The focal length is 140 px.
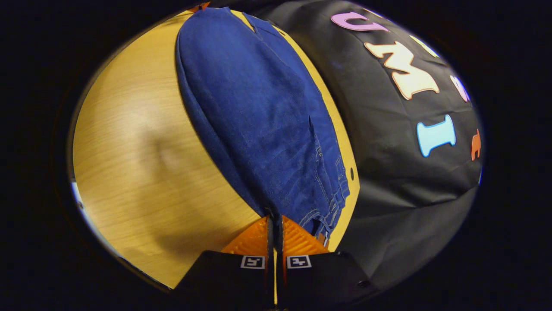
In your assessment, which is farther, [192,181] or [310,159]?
[310,159]

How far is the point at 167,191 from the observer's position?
7.4 centimetres

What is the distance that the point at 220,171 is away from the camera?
0.11m

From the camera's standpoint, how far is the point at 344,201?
0.976 feet

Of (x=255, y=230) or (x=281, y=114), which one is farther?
(x=281, y=114)

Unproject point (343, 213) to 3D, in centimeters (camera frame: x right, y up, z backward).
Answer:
(18.9, -17.4, -32.5)

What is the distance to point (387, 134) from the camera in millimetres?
424

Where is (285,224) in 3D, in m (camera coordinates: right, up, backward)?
(0.009, -0.071, -0.118)

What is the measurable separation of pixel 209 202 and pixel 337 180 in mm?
262

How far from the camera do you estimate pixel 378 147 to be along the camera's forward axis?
0.47 m

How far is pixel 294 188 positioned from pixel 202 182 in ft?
0.36

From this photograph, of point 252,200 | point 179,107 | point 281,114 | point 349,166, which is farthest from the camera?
point 349,166

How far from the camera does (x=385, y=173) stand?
503mm

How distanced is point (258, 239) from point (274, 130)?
0.441 ft

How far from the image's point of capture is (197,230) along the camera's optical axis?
82mm

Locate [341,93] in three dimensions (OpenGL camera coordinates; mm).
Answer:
(267, 307, -463)

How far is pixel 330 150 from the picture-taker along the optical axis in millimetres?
292

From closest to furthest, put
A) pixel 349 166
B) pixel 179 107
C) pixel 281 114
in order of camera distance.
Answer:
pixel 179 107
pixel 281 114
pixel 349 166

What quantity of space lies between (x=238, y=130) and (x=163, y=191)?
91 mm

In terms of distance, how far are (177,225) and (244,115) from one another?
0.13 meters

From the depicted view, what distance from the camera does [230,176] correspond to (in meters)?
0.12

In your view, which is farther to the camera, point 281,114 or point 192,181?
point 281,114

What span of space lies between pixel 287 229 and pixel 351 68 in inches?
23.88
